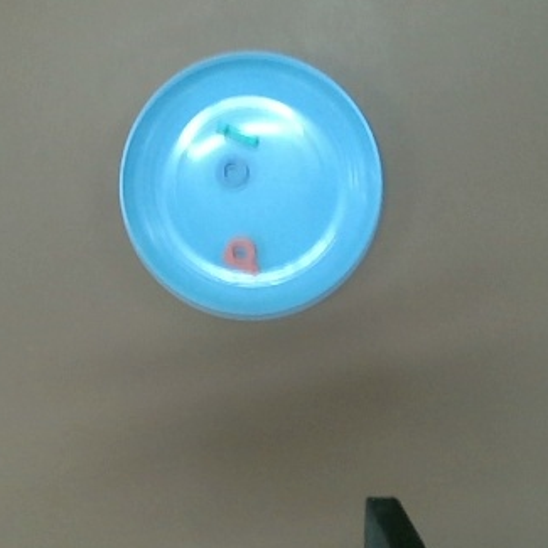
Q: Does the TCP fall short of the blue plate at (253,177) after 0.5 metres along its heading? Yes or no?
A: no
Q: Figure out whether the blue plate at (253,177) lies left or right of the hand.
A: right
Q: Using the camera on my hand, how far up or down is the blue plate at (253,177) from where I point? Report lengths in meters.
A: up: 0.099 metres
